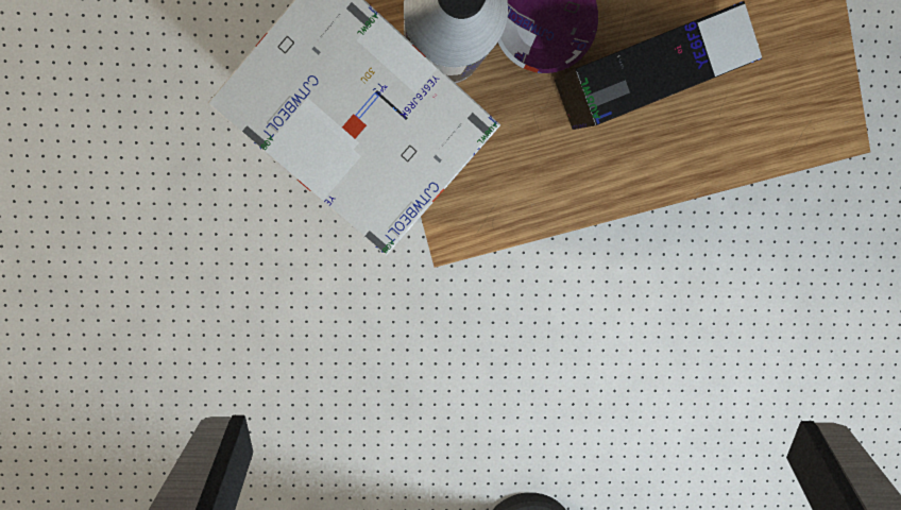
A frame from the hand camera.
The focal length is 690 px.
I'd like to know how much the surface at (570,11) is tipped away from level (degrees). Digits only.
43
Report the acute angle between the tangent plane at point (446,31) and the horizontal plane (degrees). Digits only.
61
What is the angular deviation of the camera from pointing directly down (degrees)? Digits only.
9
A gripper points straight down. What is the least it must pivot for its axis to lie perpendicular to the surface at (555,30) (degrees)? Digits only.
0
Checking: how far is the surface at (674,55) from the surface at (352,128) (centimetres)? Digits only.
29.6
